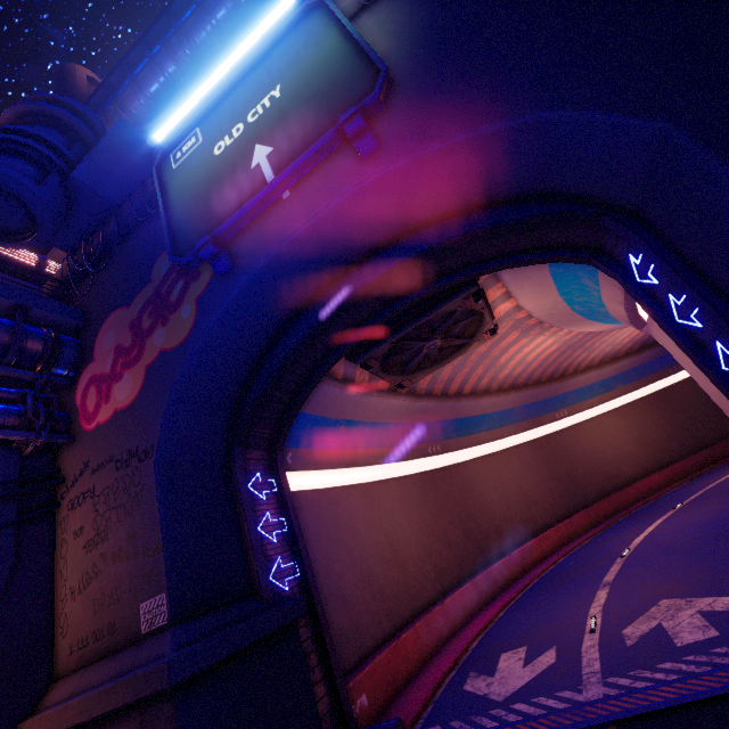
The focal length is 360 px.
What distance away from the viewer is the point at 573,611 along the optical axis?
13.5 meters

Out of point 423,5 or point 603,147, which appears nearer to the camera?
point 603,147

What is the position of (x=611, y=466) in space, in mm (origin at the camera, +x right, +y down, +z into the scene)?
(21988, 9090, 32500)

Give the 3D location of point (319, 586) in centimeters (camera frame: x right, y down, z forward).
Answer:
(-163, 805, 1324)

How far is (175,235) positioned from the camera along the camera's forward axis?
11133 millimetres

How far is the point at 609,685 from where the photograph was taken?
27.0 feet

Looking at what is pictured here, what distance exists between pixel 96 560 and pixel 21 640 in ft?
7.68

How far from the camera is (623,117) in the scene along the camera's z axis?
6516 millimetres

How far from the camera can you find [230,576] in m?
9.93

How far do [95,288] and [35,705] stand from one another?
12.6 metres

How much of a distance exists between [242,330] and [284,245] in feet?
9.97

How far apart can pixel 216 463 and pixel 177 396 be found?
257 centimetres

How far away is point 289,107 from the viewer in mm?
10156

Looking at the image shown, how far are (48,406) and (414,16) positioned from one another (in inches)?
657

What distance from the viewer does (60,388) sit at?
43.3 ft

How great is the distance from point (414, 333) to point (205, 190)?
913cm

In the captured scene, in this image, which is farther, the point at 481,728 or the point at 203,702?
the point at 481,728

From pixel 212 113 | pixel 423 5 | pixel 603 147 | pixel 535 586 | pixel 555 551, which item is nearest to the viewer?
pixel 603 147

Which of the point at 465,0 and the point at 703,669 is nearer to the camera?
the point at 703,669

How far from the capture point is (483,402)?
27.5m

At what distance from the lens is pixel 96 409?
11.8 m

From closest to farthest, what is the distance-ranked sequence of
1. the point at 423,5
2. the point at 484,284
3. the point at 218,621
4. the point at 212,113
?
the point at 218,621
the point at 423,5
the point at 212,113
the point at 484,284

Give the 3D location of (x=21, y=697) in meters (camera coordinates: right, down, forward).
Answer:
(-8.27, 8.02, 8.77)
